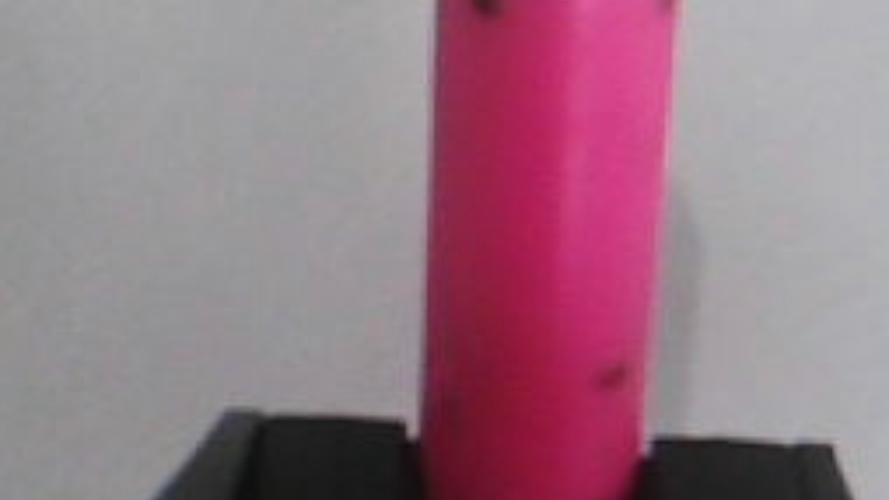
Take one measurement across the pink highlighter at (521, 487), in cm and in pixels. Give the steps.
Real size ≈ 1.2 cm
Endpoints: (428, 484), (627, 491)
Size in pixels = √((627 − 428)² + (491 − 484)²) = 199 px
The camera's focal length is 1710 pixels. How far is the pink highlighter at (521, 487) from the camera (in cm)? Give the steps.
Depth = focal length × real size / size in pixels = 1710 × 1.2 / 199 = 10.3 cm
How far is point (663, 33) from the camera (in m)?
0.097
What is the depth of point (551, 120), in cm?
9.5
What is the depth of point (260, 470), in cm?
10.8
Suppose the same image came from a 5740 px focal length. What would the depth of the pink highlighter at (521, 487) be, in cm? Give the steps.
Depth = focal length × real size / size in pixels = 5740 × 1.2 / 199 = 34.6 cm
